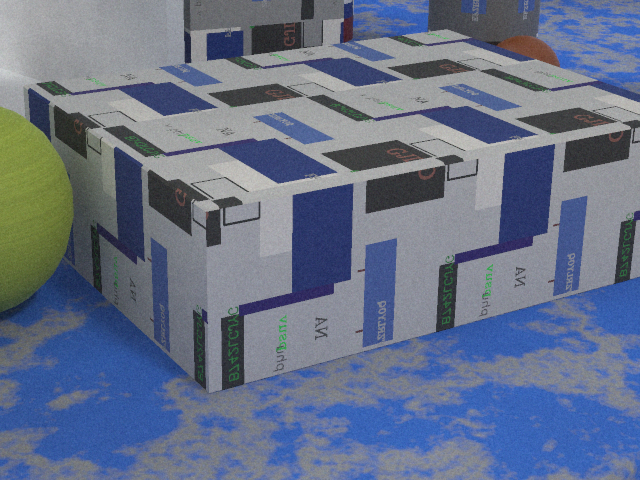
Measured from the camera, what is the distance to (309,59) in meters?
0.535

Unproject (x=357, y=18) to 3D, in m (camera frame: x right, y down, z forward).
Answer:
(0.025, -0.150, 0.883)

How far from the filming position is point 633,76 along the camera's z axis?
753 millimetres

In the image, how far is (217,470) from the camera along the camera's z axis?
35.8cm

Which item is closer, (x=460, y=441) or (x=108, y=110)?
(x=460, y=441)

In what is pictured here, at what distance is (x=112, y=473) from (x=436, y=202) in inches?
5.36

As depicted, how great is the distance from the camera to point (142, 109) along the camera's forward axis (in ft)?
1.525

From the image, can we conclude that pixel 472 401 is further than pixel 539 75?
No

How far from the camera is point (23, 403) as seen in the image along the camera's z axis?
1.280ft

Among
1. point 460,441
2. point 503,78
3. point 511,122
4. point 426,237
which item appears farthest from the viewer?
point 503,78

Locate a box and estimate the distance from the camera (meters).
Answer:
(341, 195), 0.398 meters

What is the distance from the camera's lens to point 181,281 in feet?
1.307

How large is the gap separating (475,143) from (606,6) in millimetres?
537

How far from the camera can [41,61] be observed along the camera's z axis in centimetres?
68.0

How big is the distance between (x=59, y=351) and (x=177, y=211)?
0.068 meters

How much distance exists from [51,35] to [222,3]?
10.2cm

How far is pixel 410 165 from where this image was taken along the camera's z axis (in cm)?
41.2

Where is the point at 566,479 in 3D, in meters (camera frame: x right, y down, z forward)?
(0.067, 0.065, 0.356)
